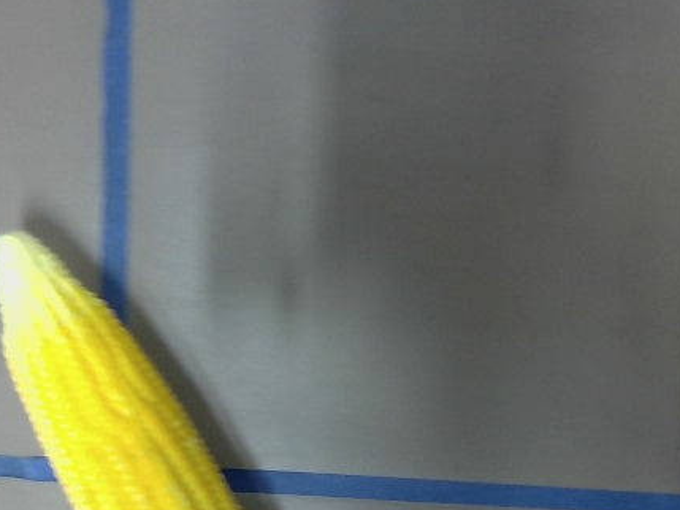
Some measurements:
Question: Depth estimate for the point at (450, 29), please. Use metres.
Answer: 0.26 metres.

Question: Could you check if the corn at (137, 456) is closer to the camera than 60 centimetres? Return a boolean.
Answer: True

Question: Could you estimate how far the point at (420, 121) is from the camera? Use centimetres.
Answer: 27 centimetres.

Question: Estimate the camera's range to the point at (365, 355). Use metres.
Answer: 0.27 metres.

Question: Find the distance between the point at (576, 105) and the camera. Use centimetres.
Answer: 26 centimetres.

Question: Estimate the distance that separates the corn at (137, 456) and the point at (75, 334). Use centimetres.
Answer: 5 centimetres.

